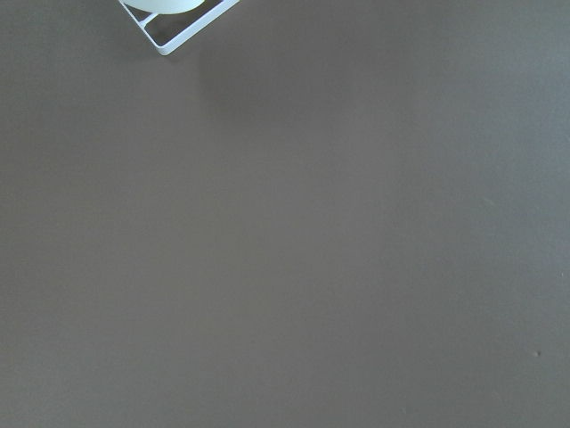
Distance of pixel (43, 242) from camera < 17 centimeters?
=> no
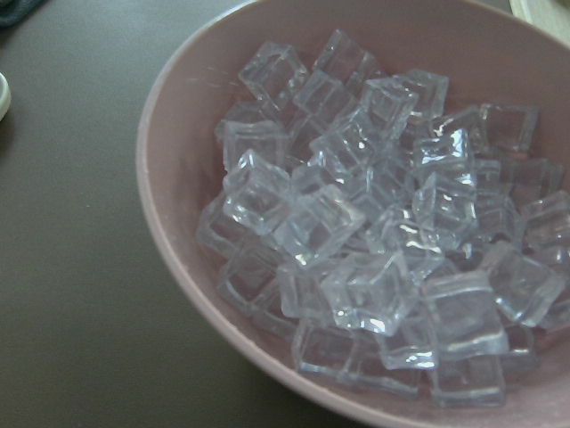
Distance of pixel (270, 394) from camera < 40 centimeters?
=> yes
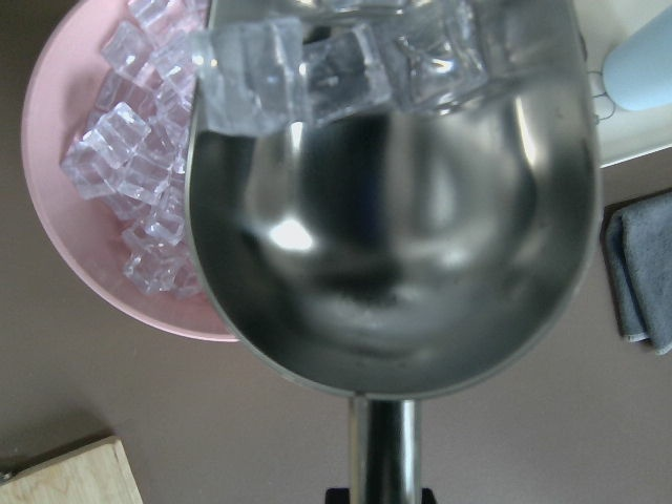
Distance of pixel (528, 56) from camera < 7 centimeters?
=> no
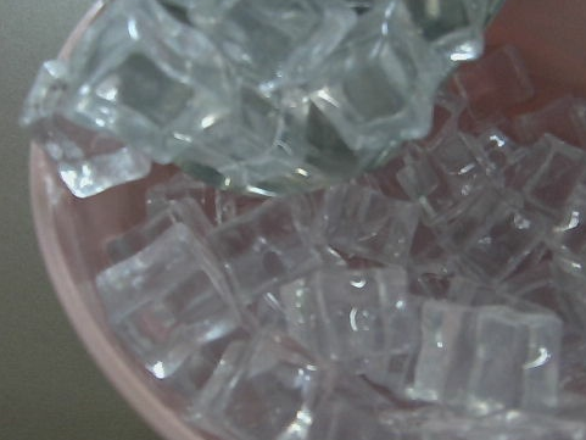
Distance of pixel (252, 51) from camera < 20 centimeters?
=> yes
